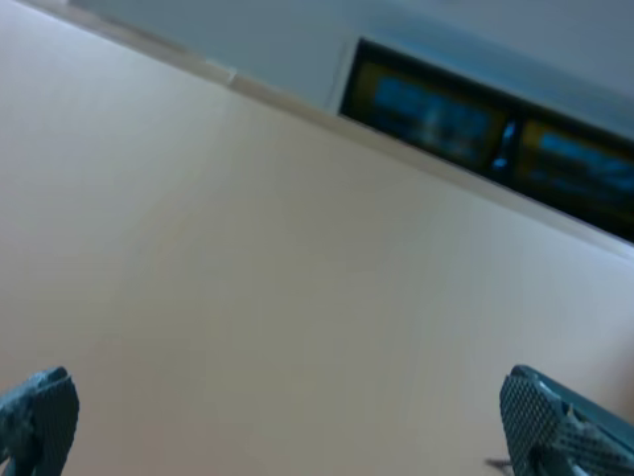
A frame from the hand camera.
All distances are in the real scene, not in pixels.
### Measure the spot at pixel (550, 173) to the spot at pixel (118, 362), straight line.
268.8 centimetres

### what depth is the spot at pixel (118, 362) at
61.7 centimetres

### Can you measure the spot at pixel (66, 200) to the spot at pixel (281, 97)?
37.9 centimetres

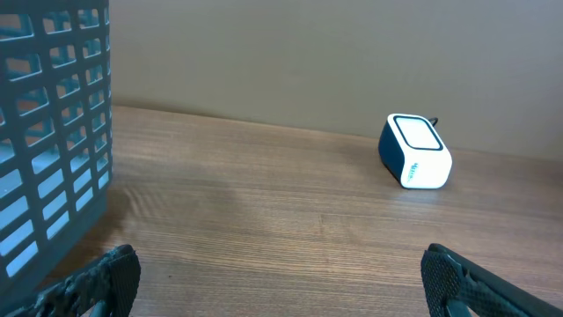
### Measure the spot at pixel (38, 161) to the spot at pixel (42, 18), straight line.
10.5 centimetres

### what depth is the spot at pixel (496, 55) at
55.4 centimetres

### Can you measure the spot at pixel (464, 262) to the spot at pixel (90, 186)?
32.3 centimetres

